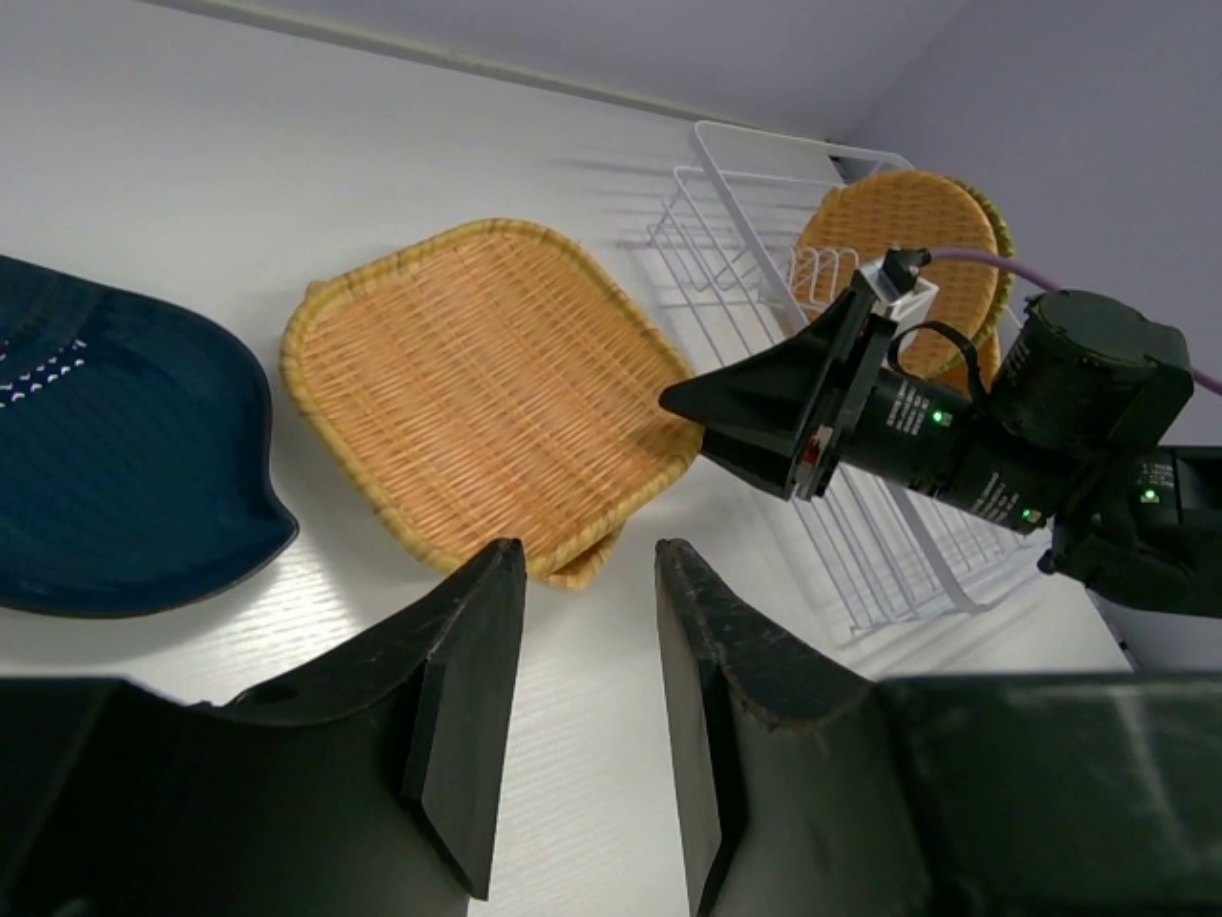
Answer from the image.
Q1. What distance is the dark blue plate at (138, 497) from the camera at? (Unit: centimeters)
A1. Approximately 33.4 cm

Q2. What distance is the top woven plate at (482, 377) from the camera at? (Unit: centimeters)
A2. Approximately 41.2 cm

Q3. Give me the direct distance from the top woven plate at (482, 377) to the dark blue plate at (138, 497). (Unit: centimeters)
A3. Approximately 17.4 cm

Q4. Can you estimate how wide the top woven plate at (482, 377) actually is? (Unit: centimeters)
A4. Approximately 20.0 cm

